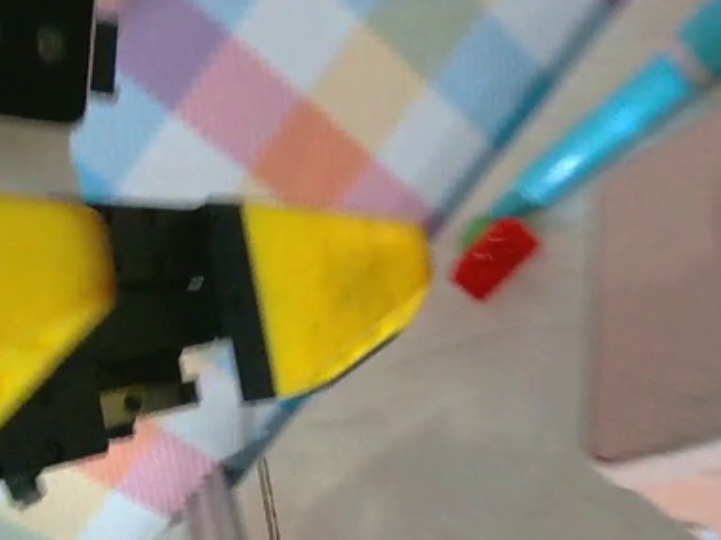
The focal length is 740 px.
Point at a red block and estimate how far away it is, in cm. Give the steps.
Pixel: (507, 245)
Edges: (463, 287), (524, 226)
Size in the image = √((524 − 463)² + (287 − 226)²) = 86 px
Physical size ≈ 6.2 cm
Depth = focal length × physical size ÷ size in the image = 740 × 6.2 ÷ 86 = 53.3 cm
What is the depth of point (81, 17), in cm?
19.1
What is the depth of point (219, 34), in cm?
66.0
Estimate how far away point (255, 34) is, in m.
0.67
